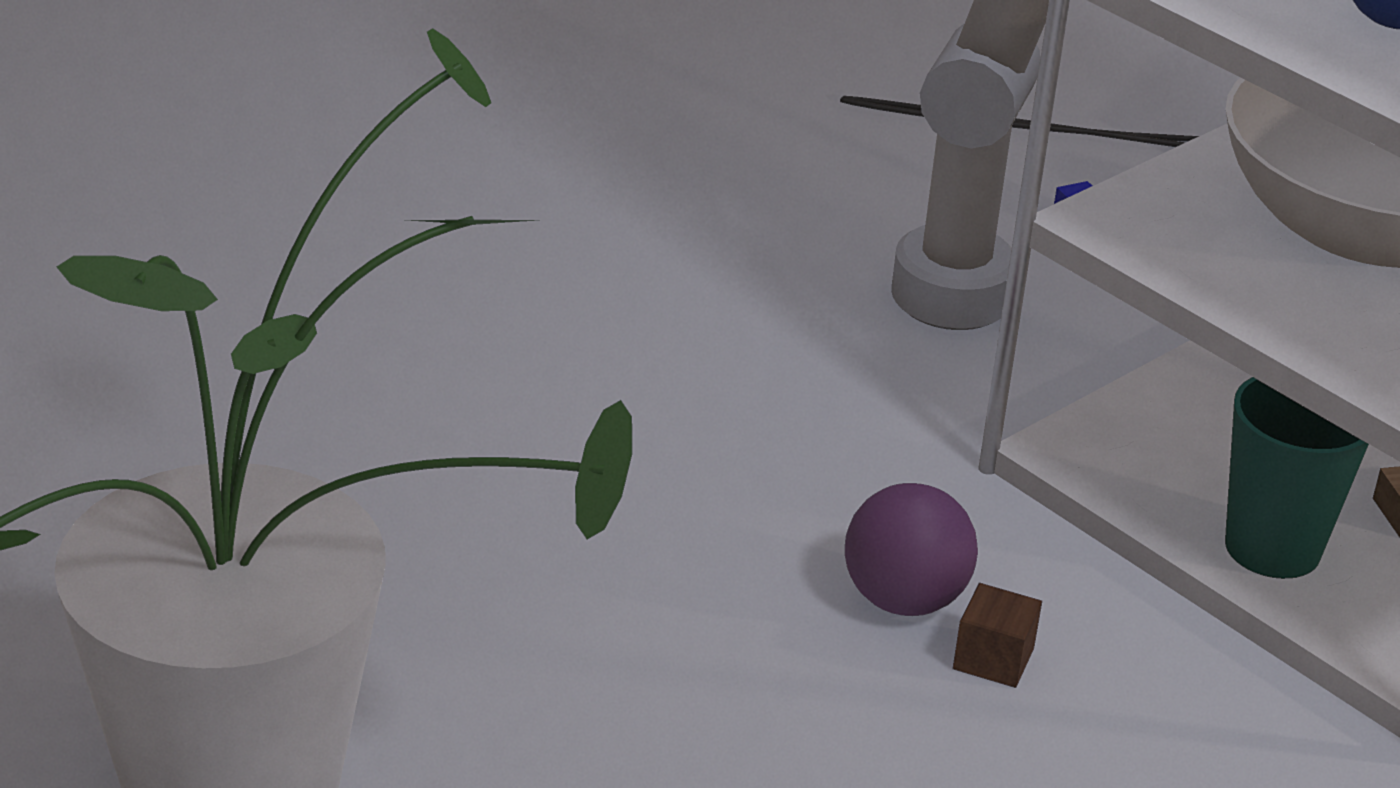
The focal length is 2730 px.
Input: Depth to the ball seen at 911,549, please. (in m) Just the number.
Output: 1.34
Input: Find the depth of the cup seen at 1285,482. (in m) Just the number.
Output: 1.35
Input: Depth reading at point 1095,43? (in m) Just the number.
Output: 1.90
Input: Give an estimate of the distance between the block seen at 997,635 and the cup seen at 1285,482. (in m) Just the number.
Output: 0.17
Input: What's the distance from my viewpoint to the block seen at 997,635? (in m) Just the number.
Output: 1.32
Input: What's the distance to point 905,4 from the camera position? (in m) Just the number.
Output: 1.93
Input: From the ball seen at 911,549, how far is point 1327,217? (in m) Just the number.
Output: 0.26
